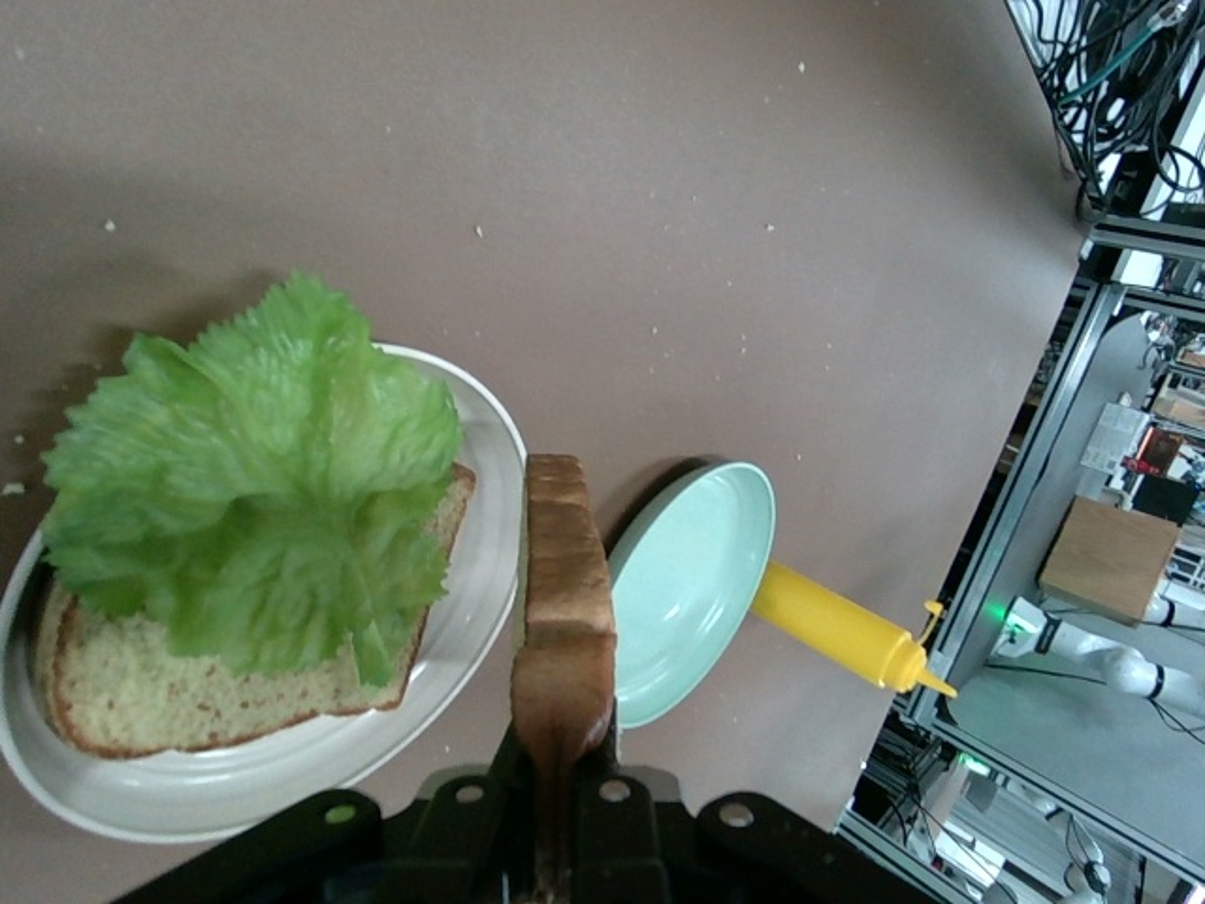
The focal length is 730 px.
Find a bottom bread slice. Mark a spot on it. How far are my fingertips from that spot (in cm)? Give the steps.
Where the fingertips would meet: at (563, 735), depth ≈ 16.4 cm
Bottom bread slice: at (153, 688), depth ≈ 24.0 cm
Forward = object depth − fingertip depth = 24.0 − 16.4 = 7.6 cm
Right of the fingertips ≈ -14.1 cm
Down from the fingertips ≈ 1.4 cm
Total distance = √(forward² + right² + down²) = √(7.6² + (-14.1)² + 1.4²) = 16.1 cm
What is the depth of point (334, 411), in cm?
22.8
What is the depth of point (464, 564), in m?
0.342
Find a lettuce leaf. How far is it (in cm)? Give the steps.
Pixel: (255, 490)
Edge pixels: (48, 451), (447, 493)
Size in pixels = √((447 − 48)² + (493 − 451)²) = 401 px
Real size ≈ 12.2 cm
Distance = focal length × real size / size in pixels = 730 × 12.2 / 401 = 22.2 cm
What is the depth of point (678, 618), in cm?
55.2
